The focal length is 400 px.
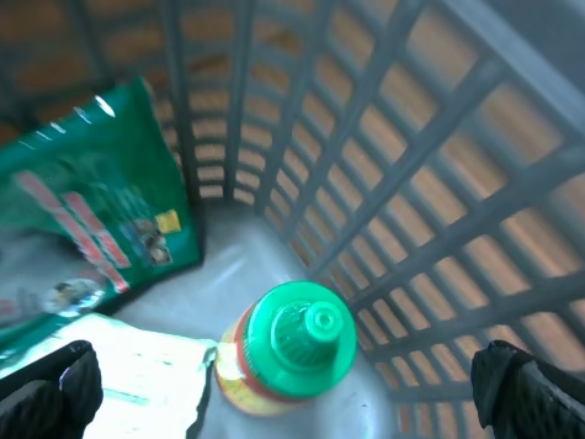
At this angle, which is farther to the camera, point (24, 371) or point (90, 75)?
point (90, 75)

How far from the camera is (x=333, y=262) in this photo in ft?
0.839

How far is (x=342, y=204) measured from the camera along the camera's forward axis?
8.58 inches

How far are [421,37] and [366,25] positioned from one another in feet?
0.081

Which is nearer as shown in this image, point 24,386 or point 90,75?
point 24,386

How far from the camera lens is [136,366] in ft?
0.772

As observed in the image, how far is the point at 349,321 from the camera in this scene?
0.133 meters

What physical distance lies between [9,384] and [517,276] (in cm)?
15.6

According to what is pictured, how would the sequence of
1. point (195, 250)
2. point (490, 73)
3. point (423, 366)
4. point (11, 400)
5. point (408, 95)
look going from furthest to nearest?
point (195, 250), point (423, 366), point (408, 95), point (490, 73), point (11, 400)

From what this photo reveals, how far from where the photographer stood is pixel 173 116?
213mm

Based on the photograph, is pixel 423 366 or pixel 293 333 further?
pixel 423 366

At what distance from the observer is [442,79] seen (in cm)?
13.5

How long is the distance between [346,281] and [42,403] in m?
0.196

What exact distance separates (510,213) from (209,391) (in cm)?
21.4

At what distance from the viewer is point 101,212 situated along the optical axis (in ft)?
0.690

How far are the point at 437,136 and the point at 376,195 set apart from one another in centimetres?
5.0

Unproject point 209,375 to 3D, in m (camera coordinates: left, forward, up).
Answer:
(0.054, 0.260, -0.102)

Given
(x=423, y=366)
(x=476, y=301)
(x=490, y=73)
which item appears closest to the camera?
(x=490, y=73)

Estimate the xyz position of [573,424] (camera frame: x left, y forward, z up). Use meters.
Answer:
(-0.047, 0.067, -0.035)

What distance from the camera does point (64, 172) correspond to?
0.181 m

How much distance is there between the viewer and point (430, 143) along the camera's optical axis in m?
0.153

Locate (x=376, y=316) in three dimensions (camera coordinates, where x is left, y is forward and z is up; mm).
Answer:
(-51, 244, -59)

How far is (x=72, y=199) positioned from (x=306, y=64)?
0.130m
